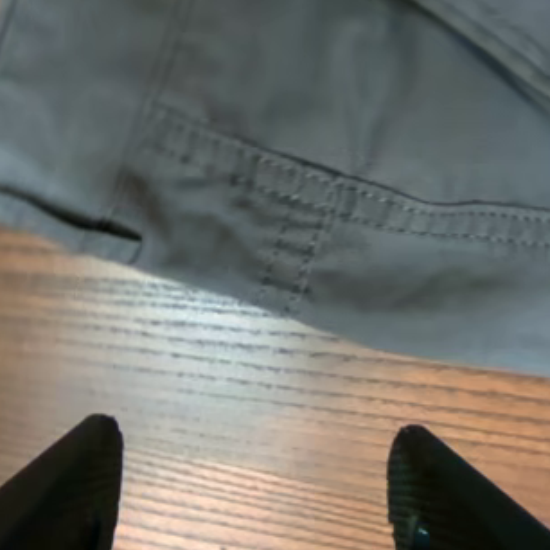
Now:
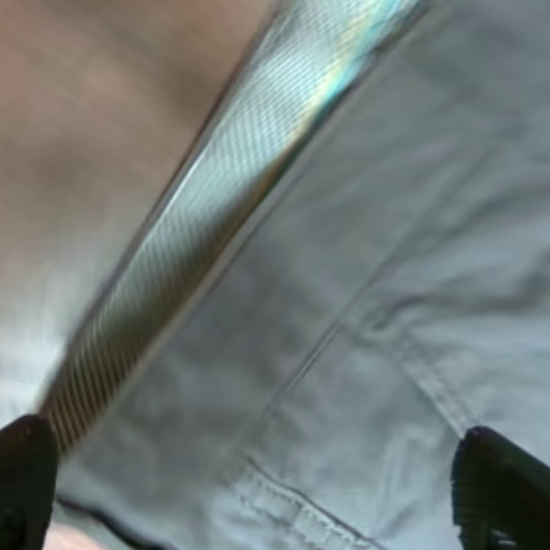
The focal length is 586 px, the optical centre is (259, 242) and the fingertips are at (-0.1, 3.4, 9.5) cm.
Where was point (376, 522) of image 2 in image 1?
[351, 153]
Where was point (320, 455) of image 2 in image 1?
[252, 86]
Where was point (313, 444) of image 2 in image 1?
[238, 74]
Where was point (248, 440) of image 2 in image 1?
[158, 85]
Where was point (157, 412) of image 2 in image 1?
[29, 59]
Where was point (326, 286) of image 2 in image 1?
out of view
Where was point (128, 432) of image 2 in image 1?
[3, 84]
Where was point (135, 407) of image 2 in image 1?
[3, 56]
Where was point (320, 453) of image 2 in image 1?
[251, 84]
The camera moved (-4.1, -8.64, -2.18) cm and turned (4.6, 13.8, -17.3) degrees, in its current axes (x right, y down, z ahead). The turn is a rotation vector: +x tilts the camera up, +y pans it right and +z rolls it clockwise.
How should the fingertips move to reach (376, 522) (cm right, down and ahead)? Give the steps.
Match in image 1: (351, 153)
Lens distortion: small
Corrected for the turn = (351, 153) rotated by (-4.6, -13.8, 17.3) degrees = (226, 211)
Disparity in y = 211 - 522 = -311 px
Pixels from centre = 211 - 242 = -31 px
Depth = (focal length × move down - pixels from centre × move ahead) / disparity = (586 × (-8.64) - (-31) × (-2.18)) / (-311) = (-5063.04 - 67.58) / (-311) = -5130.62 / (-311) = 16.5 cm
Right of the camera = (x - centre x) × depth / focal length = (376 - 259) × 16.5 / 586 = 3.3 cm
Down from the camera = (y - centre y) × depth / focal length = (522 - 242) × 16.5 / 586 = 7.9 cm
From the fingertips = (right, down, depth) - fingertips = (3.3, 7.9, 16.5) - (-0.1, 3.4, 9.5) = (3.4, 4.5, 7.0) cm
If I closed now, would that point be between the fingertips? no
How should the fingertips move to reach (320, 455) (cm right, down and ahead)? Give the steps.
Match in image 1: (252, 86)
Lens distortion: small
Corrected for the turn = (252, 86) rotated by (-4.6, -13.8, 17.3) degrees = (152, 116)
Disparity in y = 116 - 455 = -339 px
Pixels from centre = 116 - 242 = -126 px
Depth = (focal length × move down - pixels from centre × move ahead) / disparity = (586 × (-8.64) - (-126) × (-2.18)) / (-339) = (-5063.04 - 274.68) / (-339) = -5337.72 / (-339) = 15.7 cm
Right of the camera = (x - centre x) × depth / focal length = (320 - 259) × 15.7 / 586 = 1.6 cm
Down from the camera = (y - centre y) × depth / focal length = (455 - 242) × 15.7 / 586 = 5.7 cm
From the fingertips = (right, down, depth) - fingertips = (1.6, 5.7, 15.7) - (-0.1, 3.4, 9.5) = (1.7, 2.3, 6.2) cm
If I closed now, would that point be between the fingertips? no
